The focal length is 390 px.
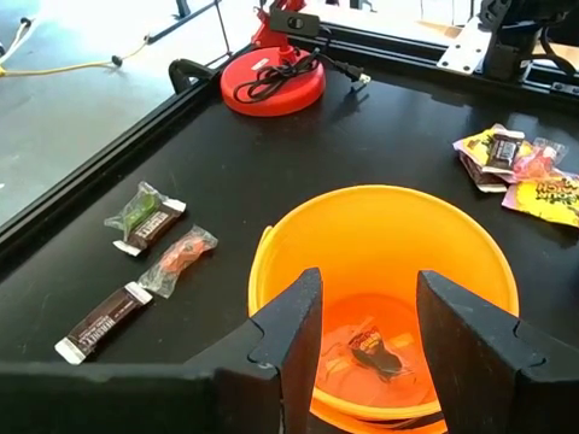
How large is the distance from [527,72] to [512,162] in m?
0.177

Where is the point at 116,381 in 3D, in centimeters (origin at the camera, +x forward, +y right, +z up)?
(3.7, -1.6, -1.5)

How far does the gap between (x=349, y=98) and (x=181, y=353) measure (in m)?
0.388

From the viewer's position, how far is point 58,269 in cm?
40.6

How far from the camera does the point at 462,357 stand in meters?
0.070

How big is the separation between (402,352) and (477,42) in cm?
48.1

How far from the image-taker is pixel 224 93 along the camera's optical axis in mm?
545

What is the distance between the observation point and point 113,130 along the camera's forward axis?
2105 mm

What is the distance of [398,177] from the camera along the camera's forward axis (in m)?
0.428

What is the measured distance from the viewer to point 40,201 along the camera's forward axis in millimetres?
451

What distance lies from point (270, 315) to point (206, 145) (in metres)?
0.456

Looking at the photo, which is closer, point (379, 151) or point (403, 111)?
point (379, 151)

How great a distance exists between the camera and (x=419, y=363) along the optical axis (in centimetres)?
28.9

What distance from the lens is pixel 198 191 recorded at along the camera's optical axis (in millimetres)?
455

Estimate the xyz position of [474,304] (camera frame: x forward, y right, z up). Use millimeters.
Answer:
(76, 37, -18)

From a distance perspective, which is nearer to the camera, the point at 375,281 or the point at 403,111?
the point at 375,281

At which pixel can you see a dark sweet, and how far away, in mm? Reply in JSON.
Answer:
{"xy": [375, 353], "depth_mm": 296}

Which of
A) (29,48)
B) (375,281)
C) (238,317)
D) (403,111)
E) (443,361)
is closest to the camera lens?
(443,361)
